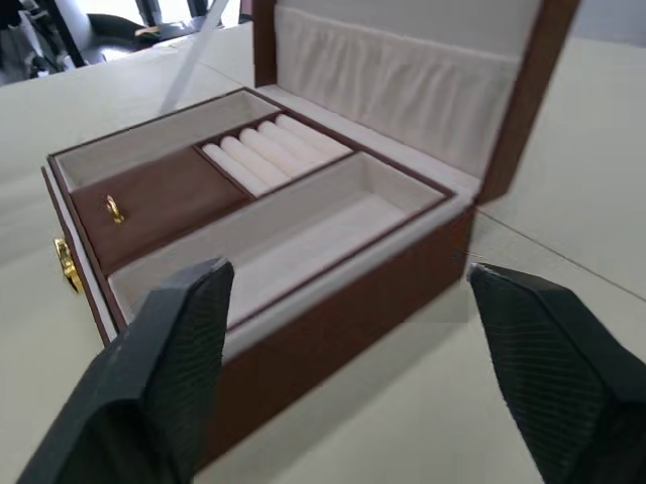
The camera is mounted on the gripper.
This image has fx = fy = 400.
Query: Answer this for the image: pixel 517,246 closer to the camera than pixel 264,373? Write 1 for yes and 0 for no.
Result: 0
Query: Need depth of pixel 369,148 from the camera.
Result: Approx. 22.9 centimetres.
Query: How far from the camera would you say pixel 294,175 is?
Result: Approx. 22.1 centimetres.
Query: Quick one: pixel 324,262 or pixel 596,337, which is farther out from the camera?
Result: Pixel 324,262.
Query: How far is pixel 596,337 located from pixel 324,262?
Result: Approx. 12.4 centimetres.
